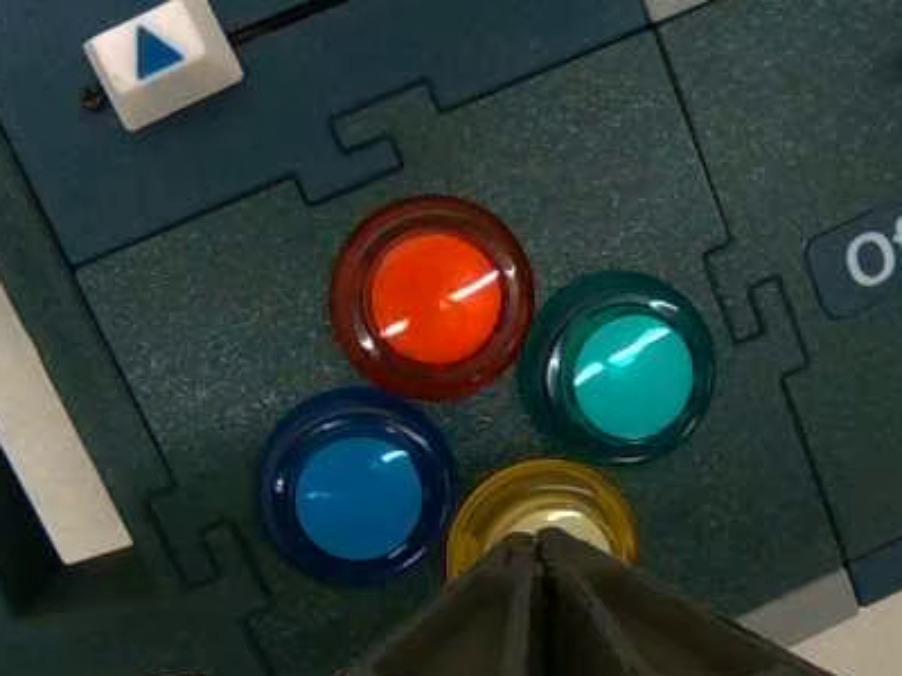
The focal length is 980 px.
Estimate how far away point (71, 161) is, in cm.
14.8
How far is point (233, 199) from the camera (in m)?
0.152
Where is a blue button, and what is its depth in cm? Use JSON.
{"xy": [357, 490], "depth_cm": 15.4}
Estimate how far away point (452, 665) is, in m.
0.093
